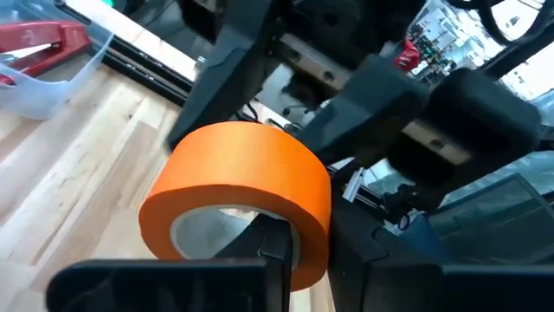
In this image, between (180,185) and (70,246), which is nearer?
(180,185)

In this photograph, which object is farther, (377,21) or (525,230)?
(525,230)

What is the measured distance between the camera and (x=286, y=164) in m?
0.082

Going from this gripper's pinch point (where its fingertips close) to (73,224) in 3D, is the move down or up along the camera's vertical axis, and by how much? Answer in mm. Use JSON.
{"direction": "down", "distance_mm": 62}

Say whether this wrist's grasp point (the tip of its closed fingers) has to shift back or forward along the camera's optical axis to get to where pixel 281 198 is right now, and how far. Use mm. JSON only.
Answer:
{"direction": "back", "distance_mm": 36}

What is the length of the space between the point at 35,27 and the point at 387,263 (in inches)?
20.38

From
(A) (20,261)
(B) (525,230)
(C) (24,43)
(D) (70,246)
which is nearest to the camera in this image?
(A) (20,261)

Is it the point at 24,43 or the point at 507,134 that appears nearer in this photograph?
the point at 507,134

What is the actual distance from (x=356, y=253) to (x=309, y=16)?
0.381 feet

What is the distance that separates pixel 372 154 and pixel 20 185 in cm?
40.1

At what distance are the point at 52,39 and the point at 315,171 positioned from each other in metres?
0.495

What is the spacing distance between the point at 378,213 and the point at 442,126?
2.608 feet

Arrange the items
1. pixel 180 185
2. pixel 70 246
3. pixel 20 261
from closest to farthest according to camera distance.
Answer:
pixel 180 185 → pixel 20 261 → pixel 70 246

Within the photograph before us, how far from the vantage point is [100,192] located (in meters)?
0.382

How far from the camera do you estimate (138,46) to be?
595mm

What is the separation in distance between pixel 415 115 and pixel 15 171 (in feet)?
1.421

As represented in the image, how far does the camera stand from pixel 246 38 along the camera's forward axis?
12.5 centimetres

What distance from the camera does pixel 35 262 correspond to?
0.298m

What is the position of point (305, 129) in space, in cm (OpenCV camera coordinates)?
(1.1, -1.2, 11.4)

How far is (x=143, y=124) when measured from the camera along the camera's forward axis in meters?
0.496

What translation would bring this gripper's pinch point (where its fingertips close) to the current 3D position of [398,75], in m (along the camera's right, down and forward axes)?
(0.038, -0.052, 0.002)

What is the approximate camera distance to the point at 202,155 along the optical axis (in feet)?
0.258

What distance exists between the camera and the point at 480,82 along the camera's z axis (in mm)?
116

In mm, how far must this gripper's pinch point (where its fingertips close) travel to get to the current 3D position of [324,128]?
32

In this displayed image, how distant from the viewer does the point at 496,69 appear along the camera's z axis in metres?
0.520

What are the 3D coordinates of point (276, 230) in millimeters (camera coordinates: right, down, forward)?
(-1, 18, 72)

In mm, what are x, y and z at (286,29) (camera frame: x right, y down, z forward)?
(4, -67, 146)
